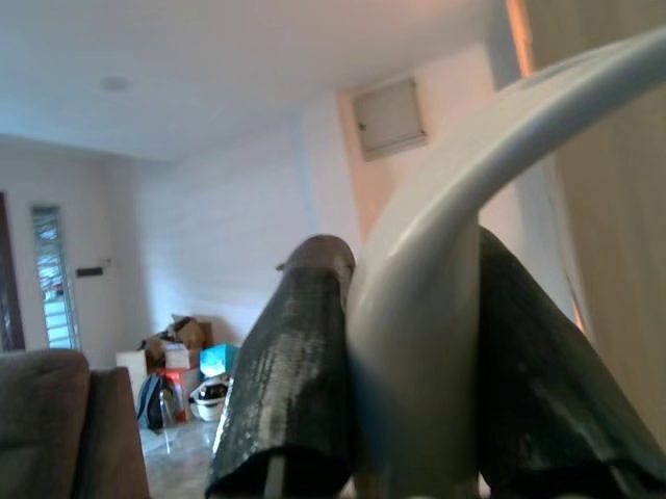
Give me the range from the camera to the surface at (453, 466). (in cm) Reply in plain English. 6 cm from the camera.
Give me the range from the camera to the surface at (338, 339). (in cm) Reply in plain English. 6 cm from the camera.
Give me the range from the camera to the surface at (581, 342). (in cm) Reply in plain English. 6 cm from the camera.
